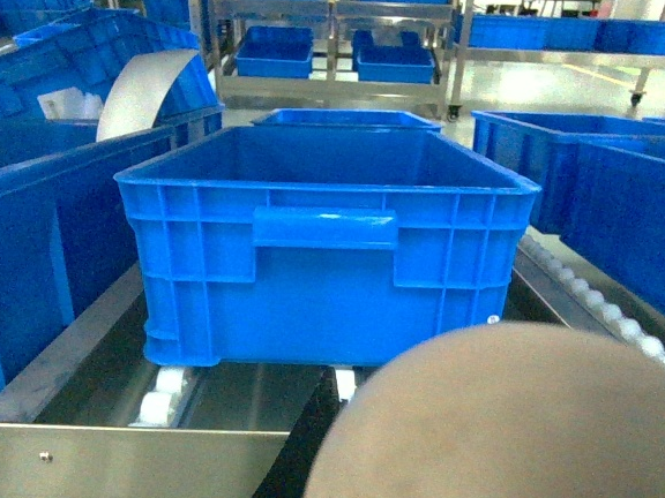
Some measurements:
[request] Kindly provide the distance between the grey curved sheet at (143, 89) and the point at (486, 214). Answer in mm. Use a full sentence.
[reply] The distance of the grey curved sheet at (143, 89) from the point at (486, 214) is about 526 millimeters.
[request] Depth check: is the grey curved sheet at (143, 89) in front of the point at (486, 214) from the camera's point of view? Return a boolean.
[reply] False
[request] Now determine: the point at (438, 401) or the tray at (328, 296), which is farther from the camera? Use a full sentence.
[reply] Of the point at (438, 401) and the tray at (328, 296), the one farther from the camera is the tray at (328, 296).
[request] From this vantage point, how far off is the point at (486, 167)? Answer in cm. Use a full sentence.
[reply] In this image, the depth of the point at (486, 167) is roughly 42.3 centimeters.
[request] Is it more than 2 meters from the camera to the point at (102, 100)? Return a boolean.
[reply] False
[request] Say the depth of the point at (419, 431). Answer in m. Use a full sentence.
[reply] The z-distance from the camera to the point at (419, 431) is 0.069 meters.
